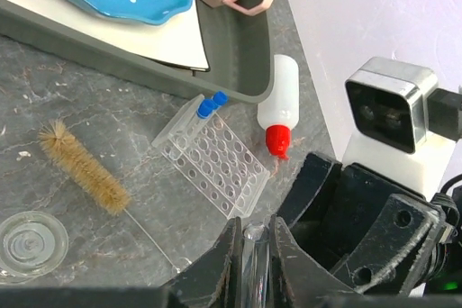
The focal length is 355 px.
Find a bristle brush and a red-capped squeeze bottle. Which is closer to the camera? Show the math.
Bristle brush: pixel (82, 166), depth ≈ 30.1 cm
Red-capped squeeze bottle: pixel (280, 101), depth ≈ 48.8 cm
Depths: 30.1 < 48.8
Answer: bristle brush
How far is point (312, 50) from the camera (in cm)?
69.2
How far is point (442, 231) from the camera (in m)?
0.167
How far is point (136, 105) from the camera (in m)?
0.375
